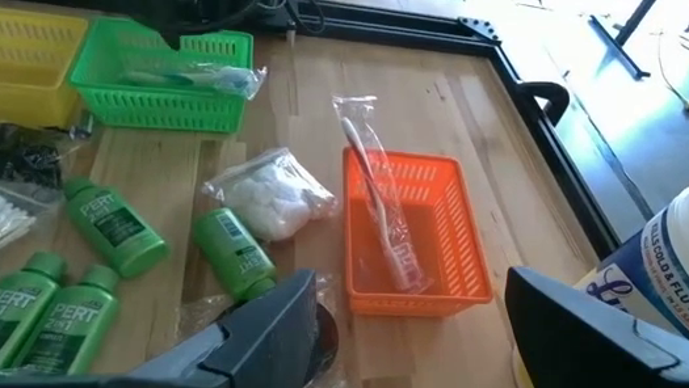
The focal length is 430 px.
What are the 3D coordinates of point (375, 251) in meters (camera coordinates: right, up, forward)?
(0.029, -0.051, 0.379)

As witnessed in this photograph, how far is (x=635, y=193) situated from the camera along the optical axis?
71.92 inches

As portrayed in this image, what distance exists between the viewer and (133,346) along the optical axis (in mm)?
298

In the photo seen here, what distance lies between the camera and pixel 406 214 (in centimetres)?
41.8

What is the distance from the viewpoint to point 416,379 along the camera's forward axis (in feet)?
1.029

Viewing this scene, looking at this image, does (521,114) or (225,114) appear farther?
(521,114)

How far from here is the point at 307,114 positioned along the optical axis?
0.492 m

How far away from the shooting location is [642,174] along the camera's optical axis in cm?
192.5

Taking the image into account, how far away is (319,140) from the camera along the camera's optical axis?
1.535ft

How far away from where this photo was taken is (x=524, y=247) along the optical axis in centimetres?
41.8

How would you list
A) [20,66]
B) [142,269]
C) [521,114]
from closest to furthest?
1. [142,269]
2. [20,66]
3. [521,114]

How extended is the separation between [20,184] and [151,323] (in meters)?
0.156

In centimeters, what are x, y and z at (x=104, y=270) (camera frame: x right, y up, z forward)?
(-16.9, -5.5, 31.1)

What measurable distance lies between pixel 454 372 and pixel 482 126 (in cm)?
32.9

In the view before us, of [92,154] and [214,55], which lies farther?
[214,55]

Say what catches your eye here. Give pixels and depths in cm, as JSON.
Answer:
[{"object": "orange tray", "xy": [442, 223], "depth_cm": 40.0}, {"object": "wrapped pink-white stick", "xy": [383, 203], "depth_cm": 36.4}]

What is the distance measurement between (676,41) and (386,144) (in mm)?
3758

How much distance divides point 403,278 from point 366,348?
0.064 m
